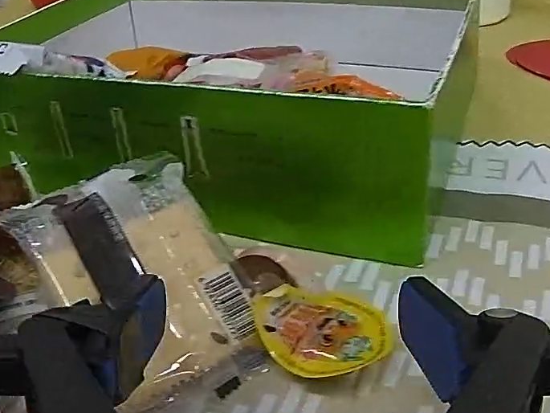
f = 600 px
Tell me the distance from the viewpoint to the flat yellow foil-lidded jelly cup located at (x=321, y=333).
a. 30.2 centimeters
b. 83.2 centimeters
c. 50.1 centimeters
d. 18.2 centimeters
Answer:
d. 18.2 centimeters
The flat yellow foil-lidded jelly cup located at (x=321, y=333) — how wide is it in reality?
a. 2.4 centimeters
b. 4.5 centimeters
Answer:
b. 4.5 centimeters
